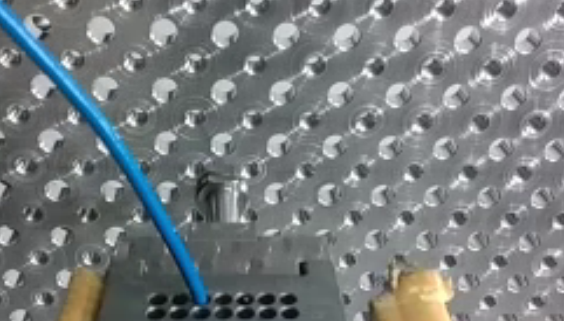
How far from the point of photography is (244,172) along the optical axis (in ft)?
0.836

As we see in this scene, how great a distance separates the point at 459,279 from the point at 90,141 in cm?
15.5

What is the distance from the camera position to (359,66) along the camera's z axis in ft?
0.785

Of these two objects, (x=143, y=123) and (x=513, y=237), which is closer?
(x=143, y=123)

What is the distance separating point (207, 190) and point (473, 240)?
10.7 centimetres

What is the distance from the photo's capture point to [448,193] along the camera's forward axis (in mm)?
266

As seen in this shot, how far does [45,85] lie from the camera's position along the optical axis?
9.19 inches

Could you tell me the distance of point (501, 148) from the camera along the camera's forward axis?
25.9cm

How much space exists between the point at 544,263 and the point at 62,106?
0.194 meters

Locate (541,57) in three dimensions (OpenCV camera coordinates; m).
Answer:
(0.087, -0.034, 0.243)

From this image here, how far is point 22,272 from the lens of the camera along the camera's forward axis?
0.878 ft

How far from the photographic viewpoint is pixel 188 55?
0.763ft

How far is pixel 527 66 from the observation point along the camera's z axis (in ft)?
0.802

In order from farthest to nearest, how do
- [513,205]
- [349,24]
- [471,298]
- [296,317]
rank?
[471,298] > [513,205] > [349,24] > [296,317]

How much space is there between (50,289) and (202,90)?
0.104 metres

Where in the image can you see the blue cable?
(40, 57)

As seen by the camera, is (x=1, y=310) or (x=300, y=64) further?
(x=1, y=310)

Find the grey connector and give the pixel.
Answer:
(218, 305)

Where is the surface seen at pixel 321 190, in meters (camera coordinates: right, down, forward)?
(0.015, 0.011, 0.262)
